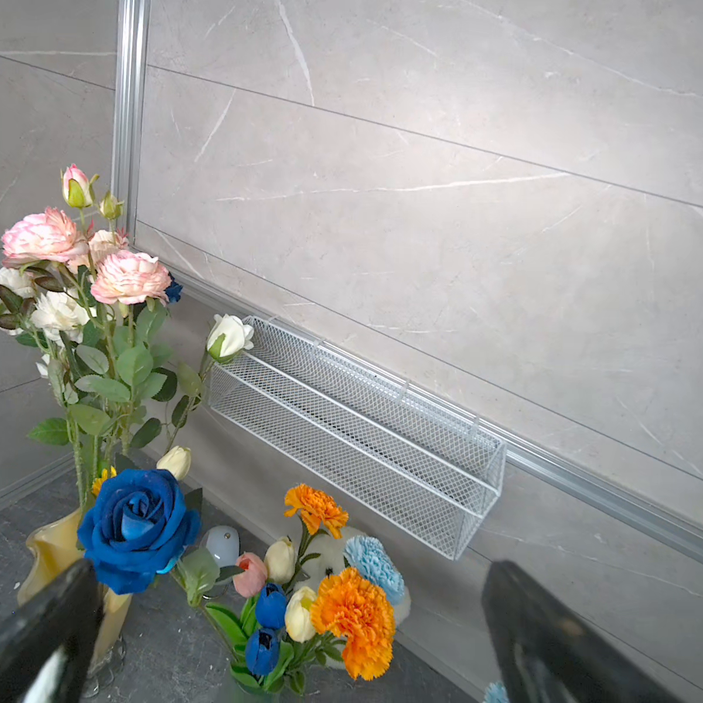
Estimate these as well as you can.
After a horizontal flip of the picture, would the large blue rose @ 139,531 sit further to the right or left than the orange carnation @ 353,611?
Right.

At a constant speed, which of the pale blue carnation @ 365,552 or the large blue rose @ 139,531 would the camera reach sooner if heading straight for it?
The large blue rose.

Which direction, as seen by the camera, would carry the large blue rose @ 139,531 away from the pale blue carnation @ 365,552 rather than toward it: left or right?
Left.

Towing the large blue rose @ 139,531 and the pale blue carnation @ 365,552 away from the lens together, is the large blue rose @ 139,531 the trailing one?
Yes.

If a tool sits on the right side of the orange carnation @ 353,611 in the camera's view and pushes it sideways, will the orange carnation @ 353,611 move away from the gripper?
No.

